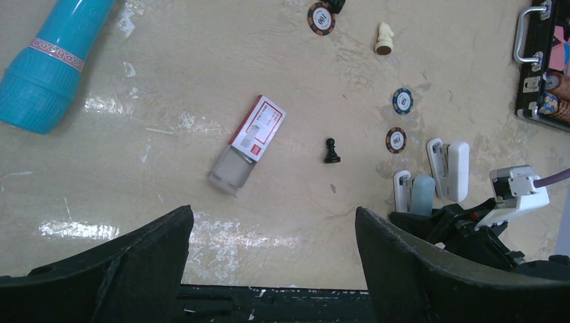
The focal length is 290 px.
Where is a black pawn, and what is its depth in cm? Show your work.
Location: (331, 151)
Edges: (332, 138), (332, 163)
Apparent span = 163 - 138 = 25 px
Real span ≈ 3.3 cm
Depth = focal length × real span / apparent span = 290 × 3.3 / 25 = 38.3 cm
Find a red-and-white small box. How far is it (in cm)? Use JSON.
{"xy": [249, 138], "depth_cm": 32.3}
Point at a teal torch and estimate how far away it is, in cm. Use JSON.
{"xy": [47, 67], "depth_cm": 22.3}
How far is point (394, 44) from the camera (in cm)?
42.0
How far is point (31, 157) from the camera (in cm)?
25.5
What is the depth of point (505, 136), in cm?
56.0
